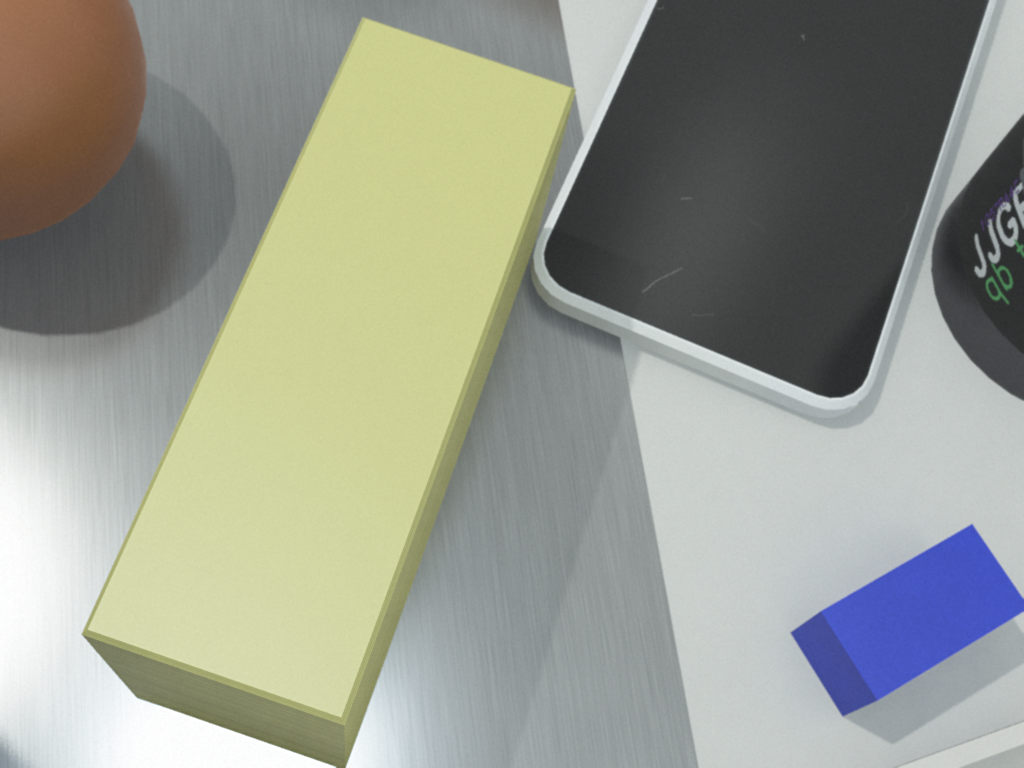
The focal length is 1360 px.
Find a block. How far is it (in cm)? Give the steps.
Position in the image: (908, 620)
Edges: (817, 675), (999, 564)
Span in the image = sqrt((999 - 817)^2 + (675 - 564)^2) = 213 px
True span ≈ 4.1 cm
Depth = focal length * true span / span in the image = 1360 * 4.1 / 213 = 26.2 cm
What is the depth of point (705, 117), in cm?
30.7
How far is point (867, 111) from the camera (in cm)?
31.3
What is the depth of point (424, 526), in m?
0.236
